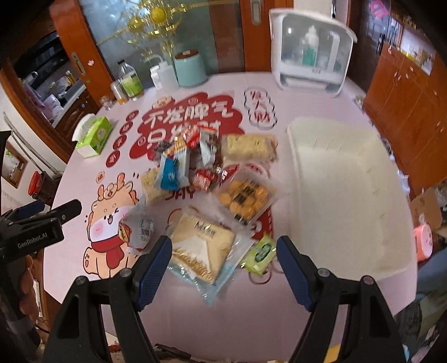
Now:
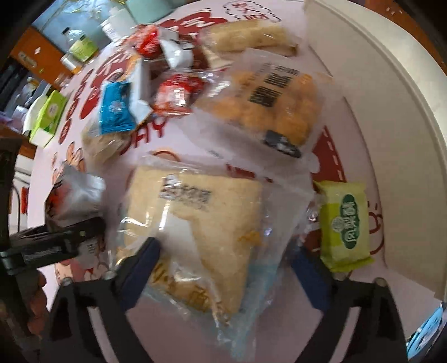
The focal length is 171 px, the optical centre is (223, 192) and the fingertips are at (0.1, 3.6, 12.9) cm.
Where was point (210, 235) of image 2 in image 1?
[211, 248]
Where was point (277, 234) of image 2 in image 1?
[237, 255]
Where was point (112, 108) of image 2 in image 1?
[169, 176]
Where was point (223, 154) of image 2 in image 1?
[219, 217]
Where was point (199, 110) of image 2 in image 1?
[213, 195]
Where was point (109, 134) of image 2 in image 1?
[165, 189]
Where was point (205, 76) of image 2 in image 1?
[219, 171]
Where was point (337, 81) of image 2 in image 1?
[281, 188]
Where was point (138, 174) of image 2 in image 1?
[182, 216]
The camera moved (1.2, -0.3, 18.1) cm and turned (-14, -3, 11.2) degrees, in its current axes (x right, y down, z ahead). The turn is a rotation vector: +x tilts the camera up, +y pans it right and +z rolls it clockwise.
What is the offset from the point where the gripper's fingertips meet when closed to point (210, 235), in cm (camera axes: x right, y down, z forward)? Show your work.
In image 1: (211, 248)
Lens distortion: too large to triangulate
Estimated depth: about 9.6 cm
Right of the camera = (x - centre x) * depth / focal length = (210 - 223) * 9.6 / 171 = -0.7 cm
Down from the camera = (y - centre y) * depth / focal length = (235 - 192) * 9.6 / 171 = 2.4 cm
Offset = (right, down, depth) - fingertips = (-0.7, 2.4, 9.6) - (0.1, 3.6, 12.9) = (-0.8, -1.2, -3.3) cm
Between the fingers? no
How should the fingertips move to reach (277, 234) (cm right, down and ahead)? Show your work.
In image 1: (237, 255)
Lens distortion: too large to triangulate
Estimated depth: about 11.1 cm
Right of the camera: about 3.6 cm
Down from the camera: about 2.9 cm
Offset = (right, down, depth) - fingertips = (3.6, 2.9, 11.1) - (0.1, 3.6, 12.9) = (3.5, -0.7, -1.8) cm
Between the fingers? maybe
